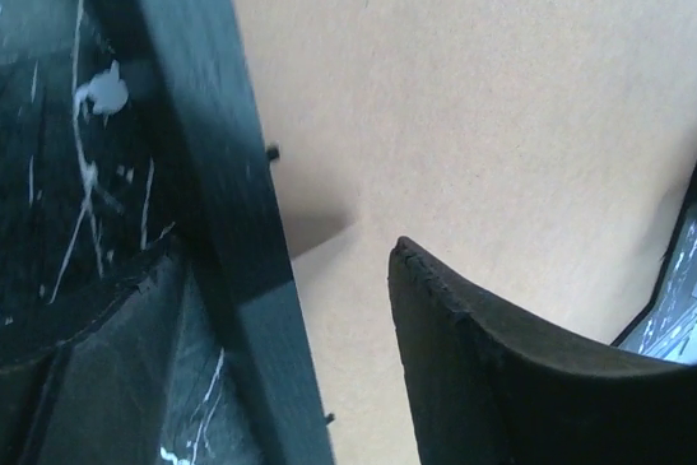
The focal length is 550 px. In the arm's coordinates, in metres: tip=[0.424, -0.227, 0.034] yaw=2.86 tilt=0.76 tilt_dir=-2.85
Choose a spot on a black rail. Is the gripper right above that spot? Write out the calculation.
Black rail: at (210, 121)
Where the gripper would land: (284, 239)
Gap right in the picture ≈ -0.020 m
Gap up in the picture ≈ 0.039 m
Picture right, in the arm's axes = (cos(yaw), sin(yaw)) = (cos(2.86), sin(2.86)) = (-0.961, 0.278)
Picture up, in the arm's axes = (-sin(yaw), cos(yaw)) = (-0.278, -0.961)
Move = gap right × picture right + gap up × picture up = -0.020 × (-0.961, 0.278) + 0.039 × (-0.278, -0.961) = (0.008, -0.043) m
Goal = tip + move = (0.424, -0.227) + (0.008, -0.043) = (0.432, -0.270) m
Distance to move = √(0.008² + (-0.043)²) = 0.044 m
Lined up (within 0.02 m)? 0.044 ≥ 0.02, so no
